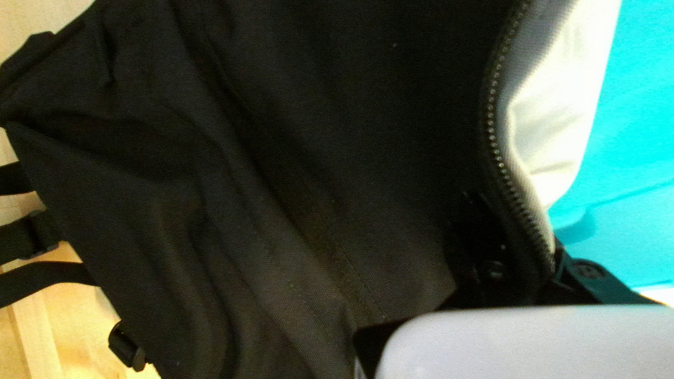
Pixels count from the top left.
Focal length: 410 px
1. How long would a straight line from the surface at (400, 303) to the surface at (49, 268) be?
Approximately 29.7 centimeters
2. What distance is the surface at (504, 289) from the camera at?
Approximately 10.8 centimeters
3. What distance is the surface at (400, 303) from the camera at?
Approximately 26.1 centimeters
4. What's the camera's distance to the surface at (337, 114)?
Approximately 24.7 centimeters
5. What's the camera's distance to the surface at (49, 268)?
Approximately 34.2 centimeters
